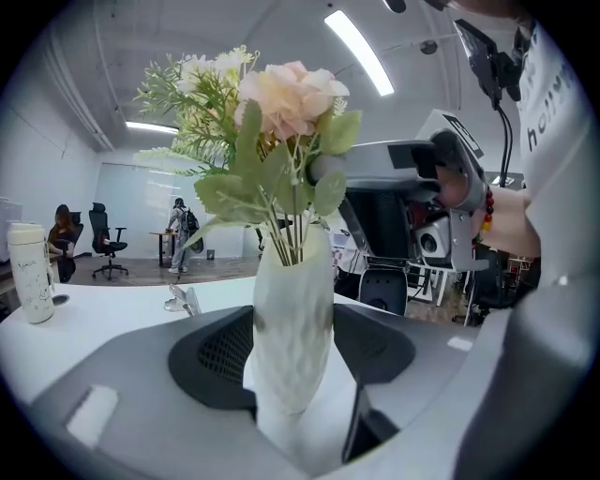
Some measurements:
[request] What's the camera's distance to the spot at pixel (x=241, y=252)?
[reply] Approximately 438.0 centimeters
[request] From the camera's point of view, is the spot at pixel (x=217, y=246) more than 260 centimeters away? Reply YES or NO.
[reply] YES
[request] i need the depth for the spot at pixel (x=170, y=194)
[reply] Approximately 284.3 centimeters
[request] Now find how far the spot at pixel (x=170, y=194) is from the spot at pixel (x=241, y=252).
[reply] Approximately 267.0 centimeters
